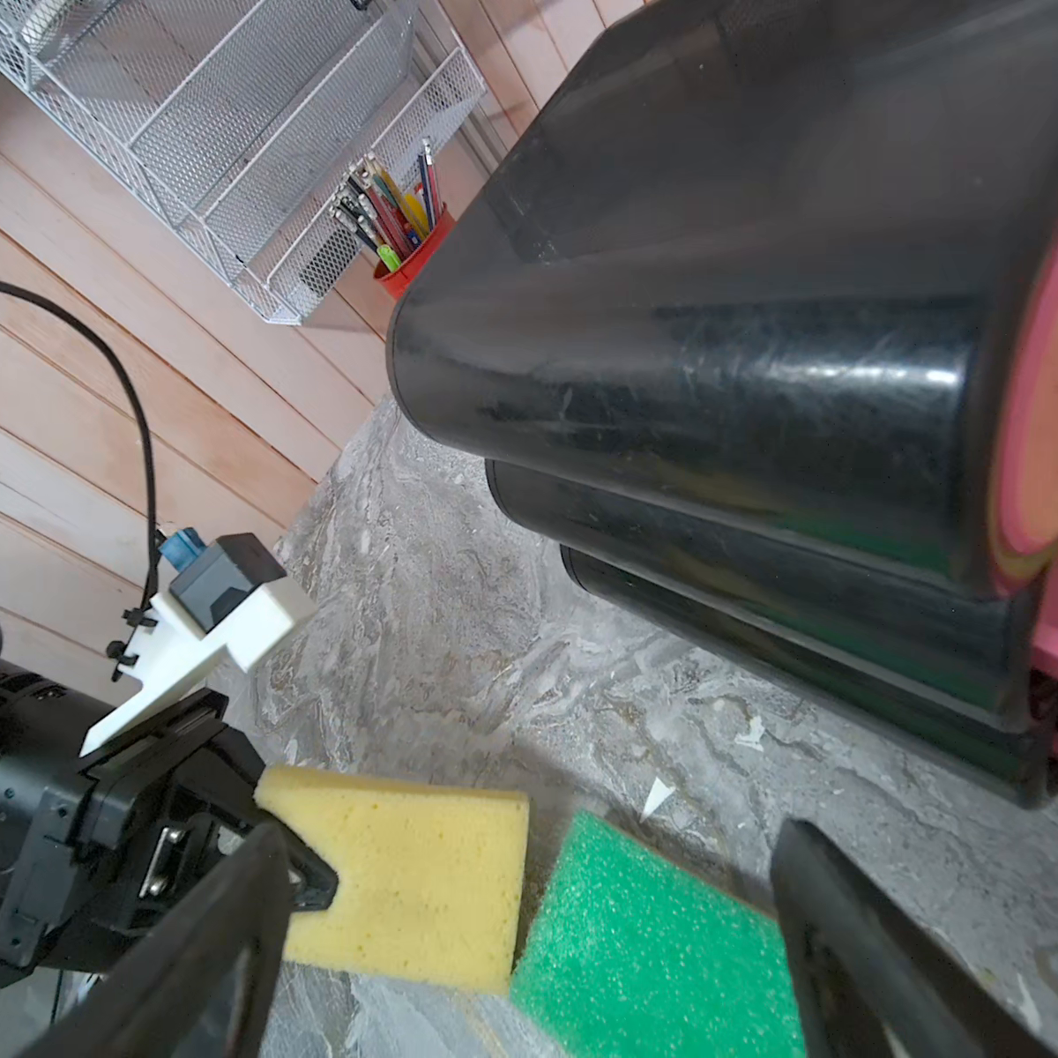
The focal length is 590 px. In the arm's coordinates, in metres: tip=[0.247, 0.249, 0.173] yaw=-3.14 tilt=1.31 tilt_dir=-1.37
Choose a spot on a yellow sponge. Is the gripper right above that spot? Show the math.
Yellow sponge: pixel (422, 850)
Where the gripper would land: (842, 1004)
Error right in the picture ~ -0.134 m
Error up in the picture ~ 0.050 m
Picture right, in the arm's axes = (cos(yaw), sin(yaw)) = (cos(-3.14), sin(-3.14)) = (-1.000, -0.002)
Picture up, in the arm's axes = (-sin(yaw), cos(yaw)) = (0.002, -1.000)
Move = error right * picture right + error up * picture up = -0.134 * (-1.000, -0.002) + 0.050 * (0.002, -1.000) = (0.134, -0.050) m
Goal = tip + move = (0.247, 0.249) + (0.134, -0.050) = (0.381, 0.199) m
Length of the move = sqrt(0.134**2 + (-0.050)**2) = 0.143 m
Lined up (within 0.02 m)? 0.143 >= 0.02, so no
